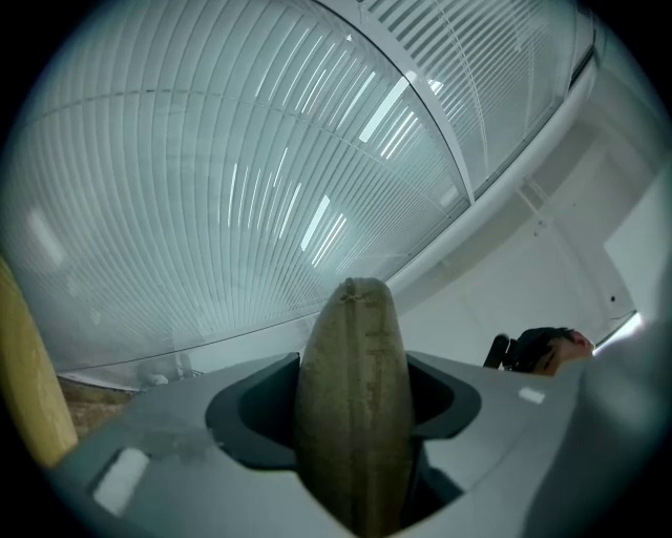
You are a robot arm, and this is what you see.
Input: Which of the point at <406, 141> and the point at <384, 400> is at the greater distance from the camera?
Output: The point at <406, 141> is more distant.
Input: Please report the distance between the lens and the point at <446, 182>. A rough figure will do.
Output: That's 0.50 meters.
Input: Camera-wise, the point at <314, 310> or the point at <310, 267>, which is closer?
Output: It's the point at <310, 267>.
